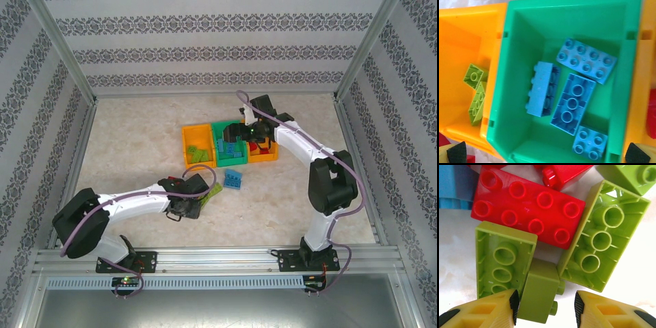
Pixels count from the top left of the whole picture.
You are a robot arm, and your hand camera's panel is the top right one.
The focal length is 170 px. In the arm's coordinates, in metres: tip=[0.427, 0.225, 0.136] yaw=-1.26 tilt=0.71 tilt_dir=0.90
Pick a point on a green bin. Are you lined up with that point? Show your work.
Green bin: at (578, 14)
Where the gripper would land if lowered vertically: (584, 130)
Gap right in the image ≈ 0.008 m, ignoring height (the point only appears left of the landing spot because of the viewpoint)
Gap up in the image ≈ 0.108 m
Image right, in the arm's axes = (cos(yaw), sin(yaw)) = (cos(-1.26), sin(-1.26)) = (0.306, -0.952)
Image up, in the arm's axes = (-sin(yaw), cos(yaw)) = (0.952, 0.306)
Move = gap right × image right + gap up × image up = 0.008 × (0.306, -0.952) + 0.108 × (0.952, 0.306) = (0.105, 0.025) m
Goal = tip + move = (0.427, 0.225) + (0.105, 0.025) = (0.532, 0.250) m
Distance to move = √(0.105² + 0.025²) = 0.108 m
Lined up (within 0.02 m)? 0.108 ≥ 0.02, so no
